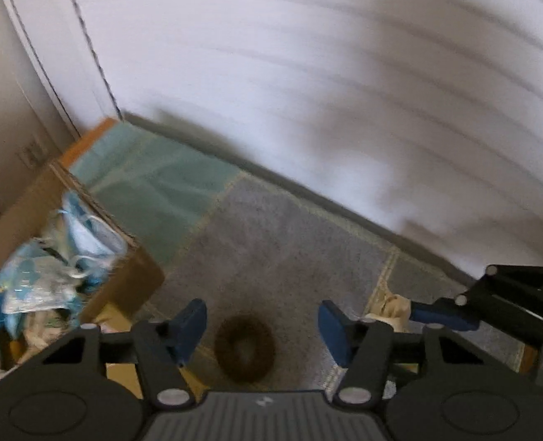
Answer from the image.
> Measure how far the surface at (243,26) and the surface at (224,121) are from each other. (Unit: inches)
Approximately 4.3 in
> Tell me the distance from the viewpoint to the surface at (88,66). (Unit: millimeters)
Approximately 326 mm
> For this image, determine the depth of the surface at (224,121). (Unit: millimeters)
Approximately 281 mm
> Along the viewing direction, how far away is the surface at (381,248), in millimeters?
Approximately 245 mm
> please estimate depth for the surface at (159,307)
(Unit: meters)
Approximately 0.221 m
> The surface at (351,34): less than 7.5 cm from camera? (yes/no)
No
